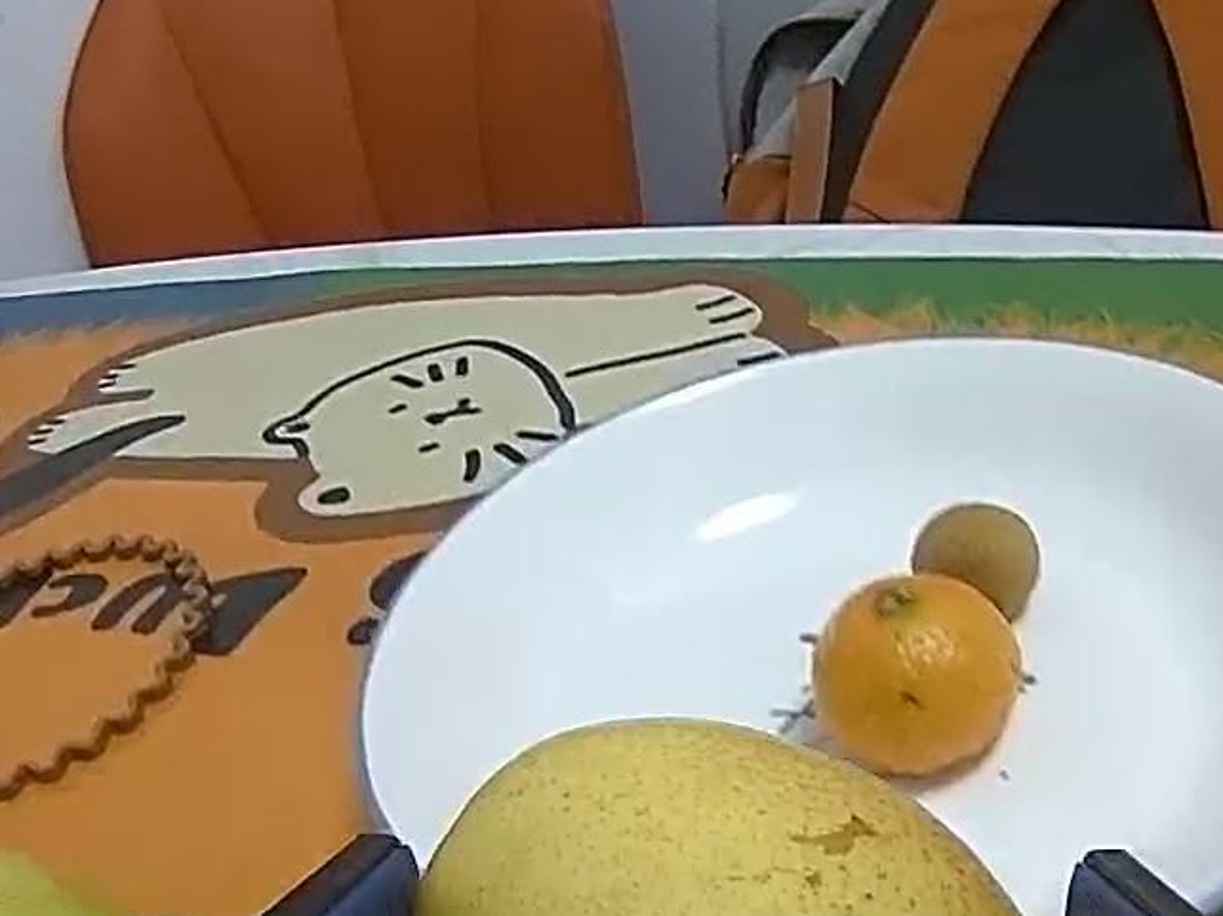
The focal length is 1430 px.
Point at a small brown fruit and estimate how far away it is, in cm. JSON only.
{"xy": [972, 551], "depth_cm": 30.1}
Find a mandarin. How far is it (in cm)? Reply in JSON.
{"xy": [913, 673], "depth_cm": 26.5}
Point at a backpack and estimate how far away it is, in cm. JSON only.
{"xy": [1086, 84], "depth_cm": 71.1}
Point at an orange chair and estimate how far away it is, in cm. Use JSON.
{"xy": [343, 44], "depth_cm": 112.1}
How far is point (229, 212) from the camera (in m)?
1.131
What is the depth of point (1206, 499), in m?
0.303
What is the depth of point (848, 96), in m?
0.773
